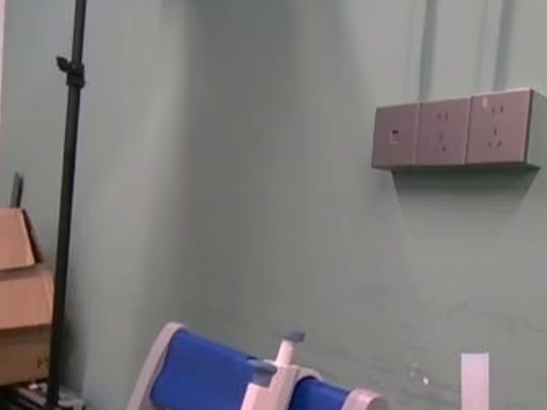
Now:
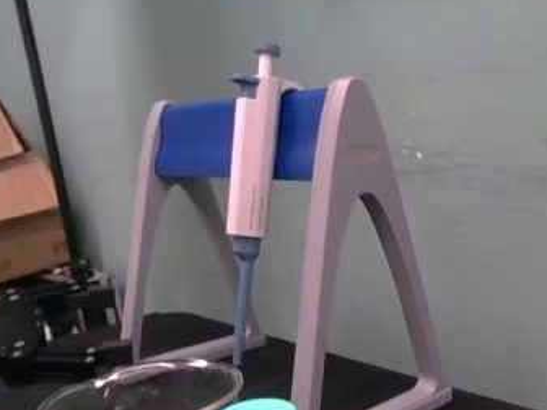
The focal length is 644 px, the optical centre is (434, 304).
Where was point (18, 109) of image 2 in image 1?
[41, 218]
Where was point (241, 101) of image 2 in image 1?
[253, 389]
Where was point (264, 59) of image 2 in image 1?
[286, 345]
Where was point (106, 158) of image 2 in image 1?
[113, 289]
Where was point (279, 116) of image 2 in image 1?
[289, 404]
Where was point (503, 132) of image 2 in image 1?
[515, 386]
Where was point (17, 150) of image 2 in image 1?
[28, 262]
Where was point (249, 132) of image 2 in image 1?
out of view
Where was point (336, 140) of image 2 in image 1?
out of view
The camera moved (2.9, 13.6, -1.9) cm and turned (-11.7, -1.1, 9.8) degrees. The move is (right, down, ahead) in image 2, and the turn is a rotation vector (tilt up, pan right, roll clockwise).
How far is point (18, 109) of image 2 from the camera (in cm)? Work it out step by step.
Match in image 1: (41, 218)
Lens distortion: small
With the camera's turn undone = (41, 218) rotated by (11.7, 1.1, -9.8) degrees = (23, 152)
Parallax in y = 152 - 109 = 43 px
Pixels from centre = 152 - 304 = -152 px
Depth = (focal length × move down - pixels from centre × move ahead) / parallax = (644 × 13.6 - (-152) × (-1.9)) / 43 = (8758.4 - 288.8) / 43 = 8469.6 / 43 = 197.0 cm
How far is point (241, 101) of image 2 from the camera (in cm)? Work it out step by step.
Match in image 1: (253, 389)
Lens distortion: small
With the camera's turn undone = (253, 389) rotated by (11.7, 1.1, -9.8) degrees = (274, 286)
Parallax in y = 286 - 101 = 185 px
Pixels from centre = 286 - 304 = -18 px
Depth = (focal length × move down - pixels from centre × move ahead) / parallax = (644 × 13.6 - (-18) × (-1.9)) / 185 = (8758.4 - 34.2) / 185 = 8724.2 / 185 = 47.2 cm
